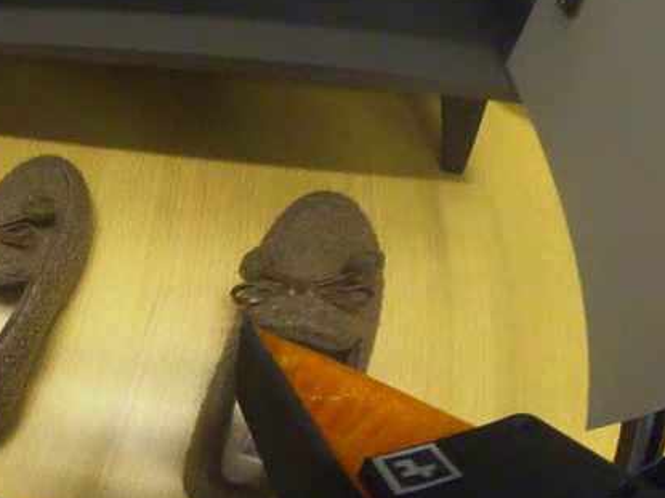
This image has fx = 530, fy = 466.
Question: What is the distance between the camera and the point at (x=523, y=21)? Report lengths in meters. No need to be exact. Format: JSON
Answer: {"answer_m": 0.28}

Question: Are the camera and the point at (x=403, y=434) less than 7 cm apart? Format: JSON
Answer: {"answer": false}

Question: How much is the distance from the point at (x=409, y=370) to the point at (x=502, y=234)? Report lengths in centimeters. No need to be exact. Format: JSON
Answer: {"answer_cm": 15}

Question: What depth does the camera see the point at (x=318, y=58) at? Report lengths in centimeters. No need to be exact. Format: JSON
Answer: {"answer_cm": 28}

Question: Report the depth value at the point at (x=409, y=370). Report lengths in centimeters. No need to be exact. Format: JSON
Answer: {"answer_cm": 34}

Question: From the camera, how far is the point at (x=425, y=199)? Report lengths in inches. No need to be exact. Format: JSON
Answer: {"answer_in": 16}

